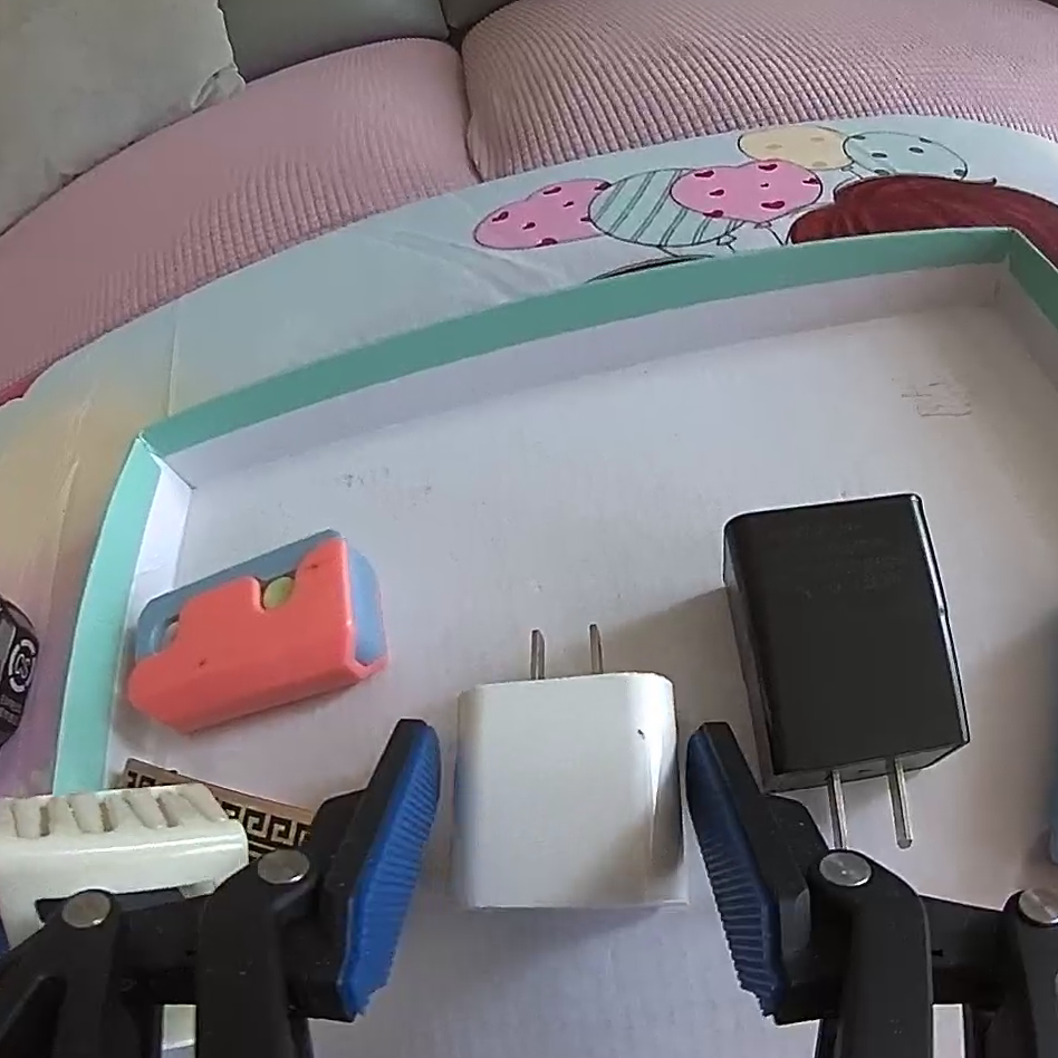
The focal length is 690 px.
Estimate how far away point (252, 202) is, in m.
0.369
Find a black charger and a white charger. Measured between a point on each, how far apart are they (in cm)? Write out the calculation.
Black charger: at (840, 636), depth ≈ 11.4 cm
White charger: at (569, 792), depth ≈ 11.0 cm
Offset across the image ≈ 5.5 cm
Depth offset = 11.4 − 11.0 = 0.4 cm
Total distance = √(offset across the image² + depth offset²) = √(5.5² + 0.4²) = 5.5 cm
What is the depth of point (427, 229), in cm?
27.6
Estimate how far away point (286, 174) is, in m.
0.381
